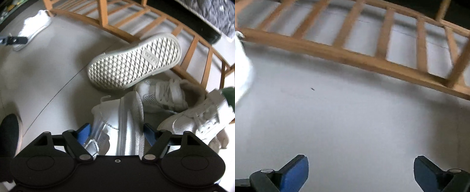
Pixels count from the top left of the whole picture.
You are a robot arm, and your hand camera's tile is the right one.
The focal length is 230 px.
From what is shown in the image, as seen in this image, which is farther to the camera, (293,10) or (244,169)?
(293,10)

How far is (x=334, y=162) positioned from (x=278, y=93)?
14.4 cm

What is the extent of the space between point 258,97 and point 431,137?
27.9 centimetres

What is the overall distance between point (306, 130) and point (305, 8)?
34.5 centimetres

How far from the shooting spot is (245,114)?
31.8cm

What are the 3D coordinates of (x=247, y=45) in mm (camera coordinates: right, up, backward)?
(-213, 104, -422)

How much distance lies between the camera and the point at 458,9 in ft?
1.69

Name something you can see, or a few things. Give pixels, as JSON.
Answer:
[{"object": "low wooden slatted rack", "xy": [392, 37]}]

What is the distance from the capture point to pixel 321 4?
18.69 inches

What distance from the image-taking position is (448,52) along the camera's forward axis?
50.1 centimetres

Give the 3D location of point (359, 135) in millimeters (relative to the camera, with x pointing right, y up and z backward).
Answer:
(10, -56, -322)

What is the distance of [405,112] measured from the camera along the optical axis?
35.9 centimetres

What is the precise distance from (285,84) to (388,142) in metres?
0.19

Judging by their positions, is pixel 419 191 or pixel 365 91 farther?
pixel 365 91

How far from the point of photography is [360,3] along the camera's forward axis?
498 millimetres

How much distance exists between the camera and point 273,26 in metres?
0.47

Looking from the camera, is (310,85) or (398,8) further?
(398,8)

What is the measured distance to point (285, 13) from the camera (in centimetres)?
50.9
